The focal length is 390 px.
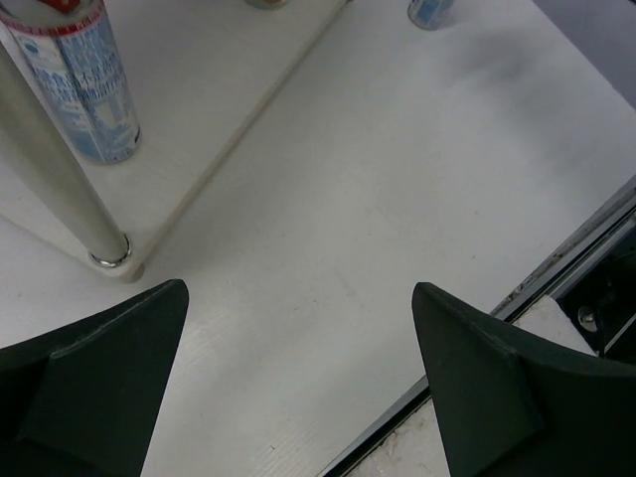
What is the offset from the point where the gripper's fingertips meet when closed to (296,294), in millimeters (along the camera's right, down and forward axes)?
(-11, 30, 222)

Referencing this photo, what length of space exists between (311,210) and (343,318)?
115 mm

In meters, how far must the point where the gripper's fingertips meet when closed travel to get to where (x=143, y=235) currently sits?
0.191

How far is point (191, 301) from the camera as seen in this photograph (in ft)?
1.137

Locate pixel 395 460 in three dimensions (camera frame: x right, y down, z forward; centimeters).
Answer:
(7.2, 19.2, 34.2)

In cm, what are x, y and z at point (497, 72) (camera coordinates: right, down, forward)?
(26.1, -24.6, 54.7)

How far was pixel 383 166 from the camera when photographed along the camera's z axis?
0.444 metres

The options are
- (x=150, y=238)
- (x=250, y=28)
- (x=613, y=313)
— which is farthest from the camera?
(x=613, y=313)

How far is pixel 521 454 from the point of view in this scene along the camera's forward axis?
73mm

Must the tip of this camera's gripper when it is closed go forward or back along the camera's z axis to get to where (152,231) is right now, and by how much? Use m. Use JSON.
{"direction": "forward", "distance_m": 0.147}

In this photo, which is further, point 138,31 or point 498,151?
point 498,151

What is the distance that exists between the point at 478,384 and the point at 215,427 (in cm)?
28.2

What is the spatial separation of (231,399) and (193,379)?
0.120 ft

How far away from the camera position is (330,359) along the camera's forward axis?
0.359 meters

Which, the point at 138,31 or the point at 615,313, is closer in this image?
the point at 138,31

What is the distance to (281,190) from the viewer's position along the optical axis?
40.4 cm

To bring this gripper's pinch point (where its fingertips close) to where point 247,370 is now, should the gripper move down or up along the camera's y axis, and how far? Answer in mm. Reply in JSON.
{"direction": "down", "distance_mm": 93}

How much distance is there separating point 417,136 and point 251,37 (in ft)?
0.726

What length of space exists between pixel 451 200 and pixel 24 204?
40.9 cm

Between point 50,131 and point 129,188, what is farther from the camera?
point 129,188

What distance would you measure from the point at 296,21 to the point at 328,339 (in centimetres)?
32.3

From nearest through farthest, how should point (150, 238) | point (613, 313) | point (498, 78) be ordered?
point (150, 238), point (613, 313), point (498, 78)

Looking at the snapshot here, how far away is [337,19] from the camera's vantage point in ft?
1.656

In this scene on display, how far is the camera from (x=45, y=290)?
1.054 feet

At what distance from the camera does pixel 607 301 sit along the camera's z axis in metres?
0.447

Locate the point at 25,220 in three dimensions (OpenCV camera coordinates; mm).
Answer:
(-206, -18, 273)

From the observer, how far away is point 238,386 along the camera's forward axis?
1.091ft
